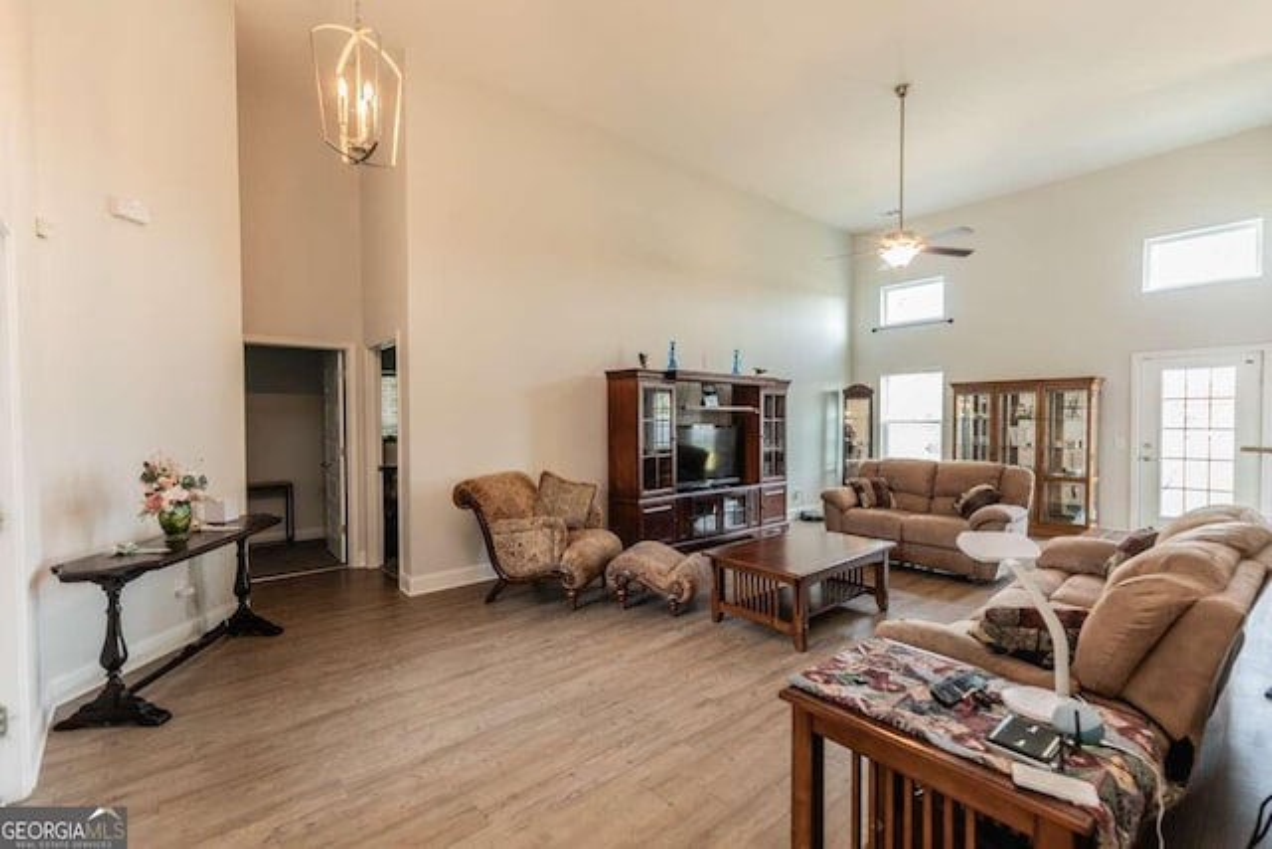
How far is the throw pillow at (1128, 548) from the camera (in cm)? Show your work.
Opposite edges: (1104, 569), (1158, 532)
True size across the view ≈ 36.4 cm
Size in the image = √((1158 − 1104)² + (569 − 532)²) = 65 px
Focal length ≈ 570 px
Distance from the camera = focal length × true size ÷ size in the image = 570 × 36.4 ÷ 65 = 319.2 cm
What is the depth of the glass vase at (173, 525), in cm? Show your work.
Opposite edges: (175, 502), (175, 549)
True size across the view ≈ 25.1 cm
Size in the image = 549 − 502 = 47 px
Distance from the camera = focal length × true size ÷ size in the image = 570 × 25.1 ÷ 47 = 304.4 cm
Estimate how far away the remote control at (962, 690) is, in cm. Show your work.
Opposite edges: (929, 691), (988, 686)
True size across the view ≈ 16.3 cm
Size in the image = √((988 − 929)² + (691 − 686)²) = 59 px
Distance from the camera = focal length × true size ÷ size in the image = 570 × 16.3 ÷ 59 = 157.5 cm
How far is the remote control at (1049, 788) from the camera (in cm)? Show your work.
Opposite edges: (1010, 771), (1100, 799)
True size across the view ≈ 19.5 cm
Size in the image = √((1100 − 1010)² + (799 − 771)²) = 94 px
Distance from the camera = focal length × true size ÷ size in the image = 570 × 19.5 ÷ 94 = 118.2 cm
